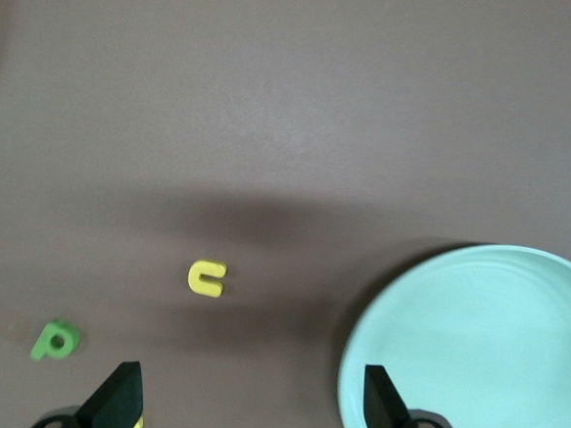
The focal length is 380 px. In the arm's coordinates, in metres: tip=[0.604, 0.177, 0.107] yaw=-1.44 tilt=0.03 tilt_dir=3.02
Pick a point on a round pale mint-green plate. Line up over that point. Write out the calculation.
Round pale mint-green plate: pixel (480, 335)
Spot straight below the gripper: (266, 297)
Offset right in the image ~ 0.155 m
Offset up in the image ~ -0.030 m
Image right, in the arm's axes = (cos(yaw), sin(yaw)) = (cos(-1.44), sin(-1.44)) = (0.130, -0.991)
Image up, in the arm's axes = (-sin(yaw), cos(yaw)) = (0.991, 0.130)
Move = offset right * image right + offset up * image up = 0.155 * (0.130, -0.991) + (-0.030) * (0.991, 0.130) = (-0.010, -0.158) m
Goal = tip + move = (0.604, 0.177) + (-0.010, -0.158) = (0.594, 0.019) m
Distance to move = sqrt((-0.010)**2 + (-0.158)**2) = 0.158 m
Lined up before moving (within 0.02 m)? 0.158 >= 0.02, so no
